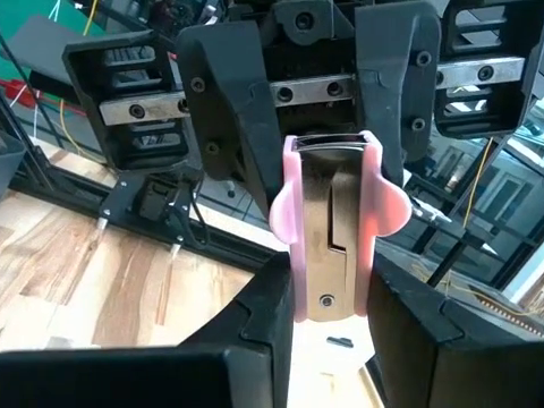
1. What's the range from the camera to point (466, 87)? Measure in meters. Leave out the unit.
0.154
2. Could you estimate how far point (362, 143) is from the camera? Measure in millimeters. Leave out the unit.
87
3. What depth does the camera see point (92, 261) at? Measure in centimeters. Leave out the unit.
46.1
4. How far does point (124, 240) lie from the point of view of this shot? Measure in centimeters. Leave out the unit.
52.8
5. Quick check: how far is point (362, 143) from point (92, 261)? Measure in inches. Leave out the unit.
17.8
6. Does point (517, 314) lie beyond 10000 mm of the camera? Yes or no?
No.
